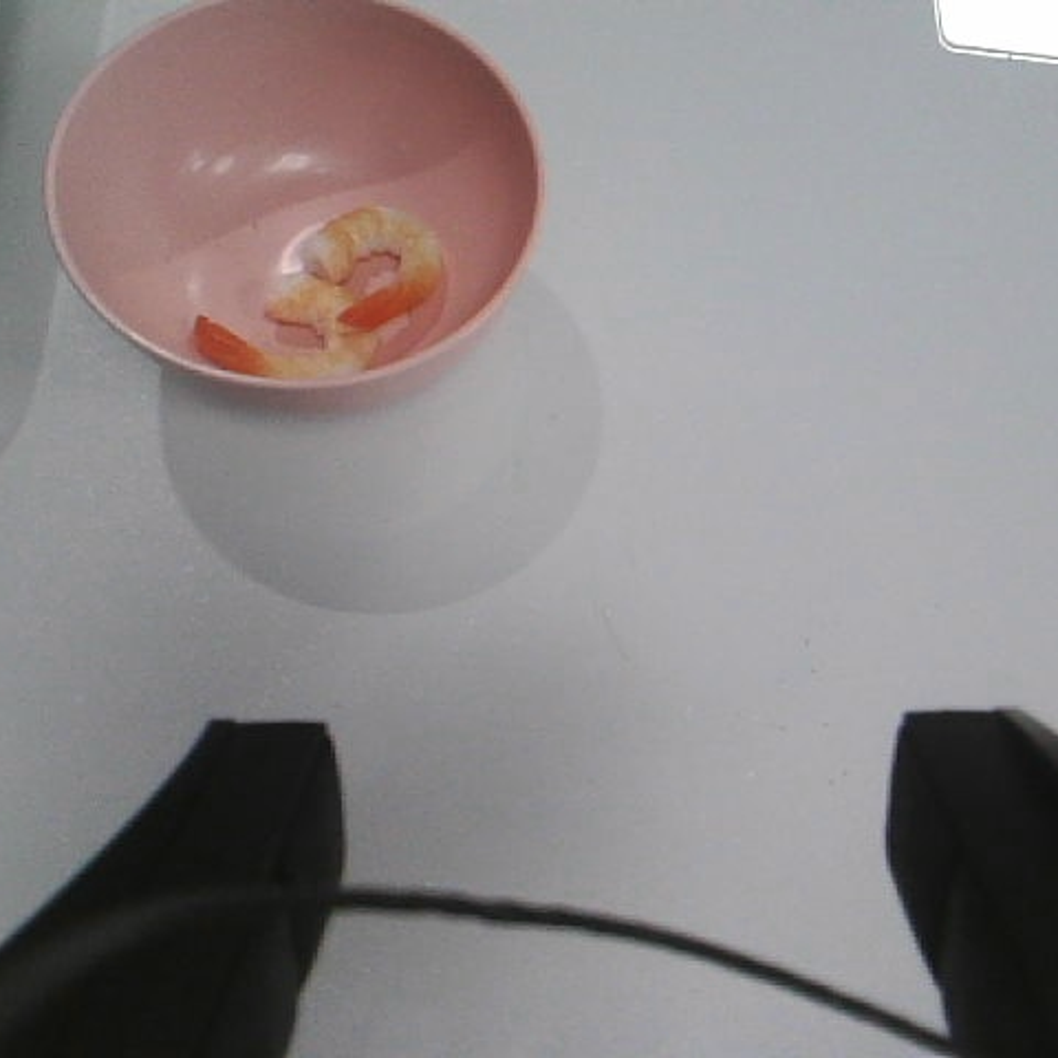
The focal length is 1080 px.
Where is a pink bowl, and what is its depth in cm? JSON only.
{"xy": [254, 120], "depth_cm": 34.3}
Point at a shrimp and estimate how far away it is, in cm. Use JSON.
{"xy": [375, 230], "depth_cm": 35.1}
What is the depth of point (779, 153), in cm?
40.1
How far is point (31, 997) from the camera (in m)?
0.067
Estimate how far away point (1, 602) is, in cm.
30.9
